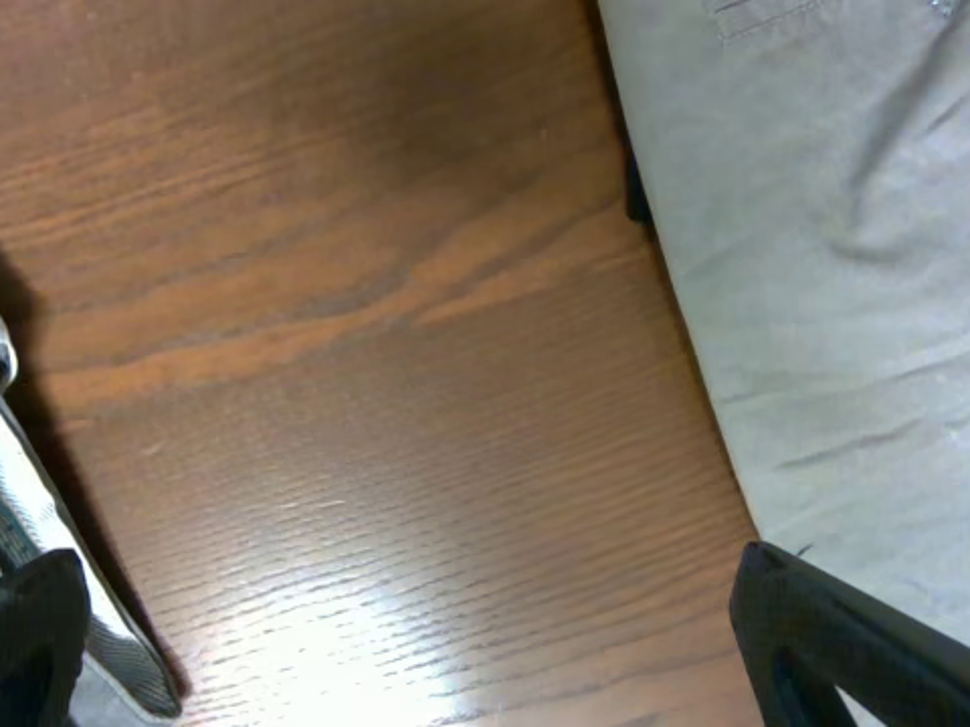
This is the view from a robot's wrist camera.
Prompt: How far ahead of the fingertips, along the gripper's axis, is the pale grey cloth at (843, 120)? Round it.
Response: About 17 centimeters

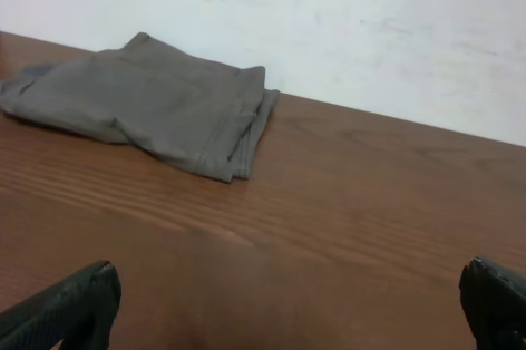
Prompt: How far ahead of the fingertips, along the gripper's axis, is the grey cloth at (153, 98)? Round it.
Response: About 34 centimeters

